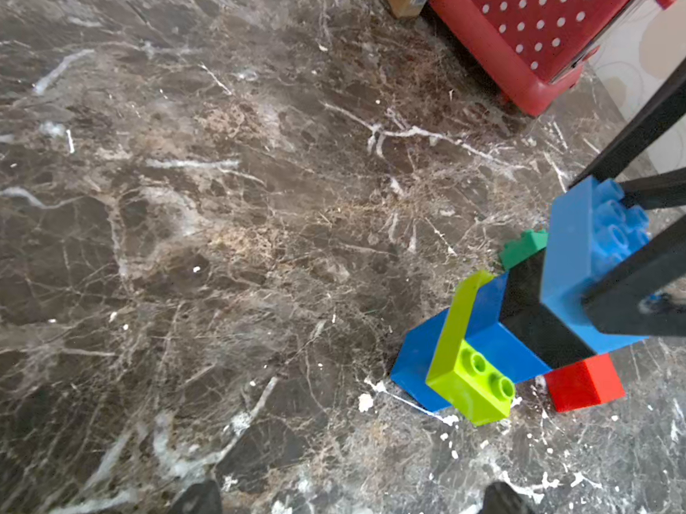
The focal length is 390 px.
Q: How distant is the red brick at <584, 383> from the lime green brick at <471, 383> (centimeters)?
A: Approximately 13.9 centimeters
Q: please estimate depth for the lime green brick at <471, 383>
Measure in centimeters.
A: Approximately 15.7 centimeters
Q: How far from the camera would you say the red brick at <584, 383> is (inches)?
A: Approximately 9.7 inches
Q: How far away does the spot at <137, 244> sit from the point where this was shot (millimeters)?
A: Approximately 180 millimeters
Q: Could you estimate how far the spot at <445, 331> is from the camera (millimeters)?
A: Approximately 180 millimeters
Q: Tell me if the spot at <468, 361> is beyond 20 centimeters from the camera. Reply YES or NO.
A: NO
